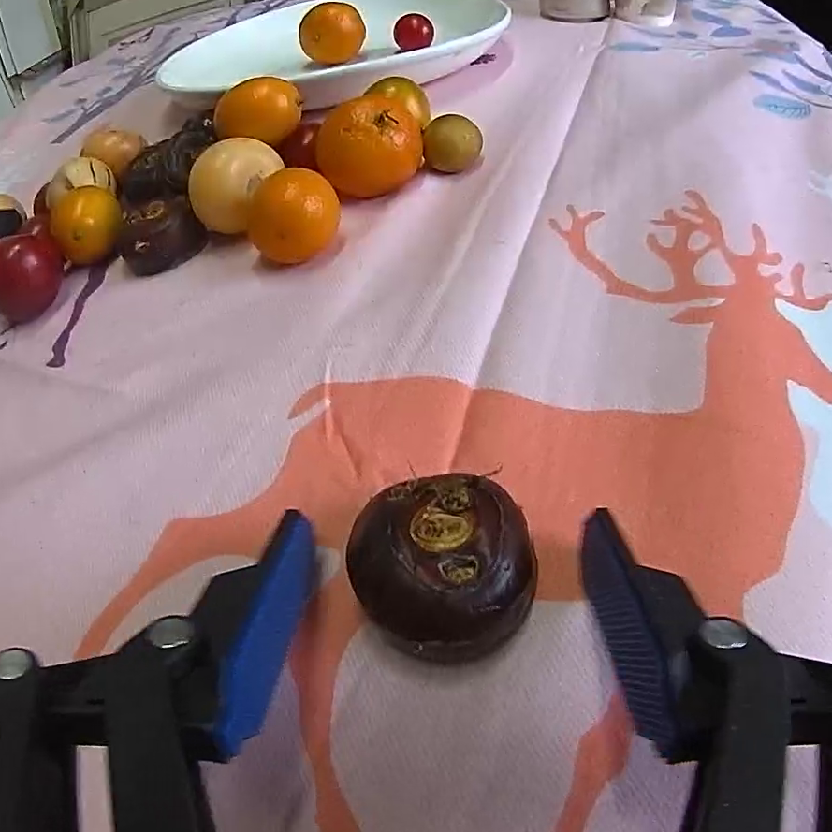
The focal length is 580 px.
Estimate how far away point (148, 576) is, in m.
0.125
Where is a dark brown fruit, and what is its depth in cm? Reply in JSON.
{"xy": [438, 549], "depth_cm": 10.7}
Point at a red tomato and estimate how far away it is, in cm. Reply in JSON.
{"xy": [22, 267], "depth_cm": 19.5}
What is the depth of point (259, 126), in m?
0.226
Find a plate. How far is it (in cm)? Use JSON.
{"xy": [324, 85], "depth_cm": 27.6}
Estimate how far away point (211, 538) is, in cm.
13.3
